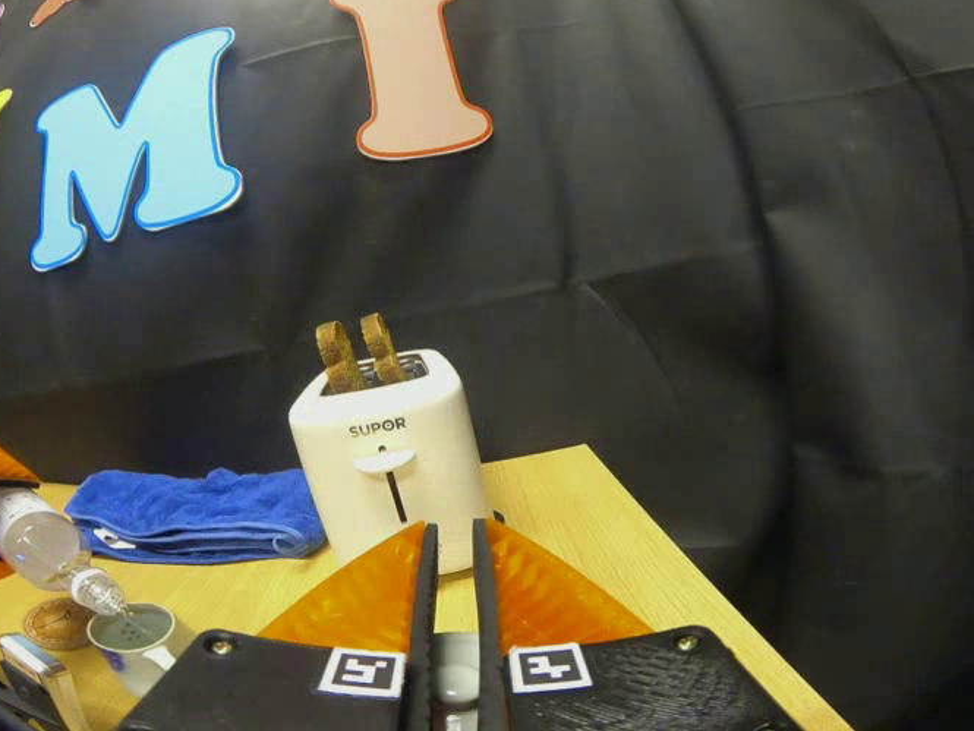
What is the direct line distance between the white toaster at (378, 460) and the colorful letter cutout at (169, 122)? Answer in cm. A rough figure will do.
52 cm
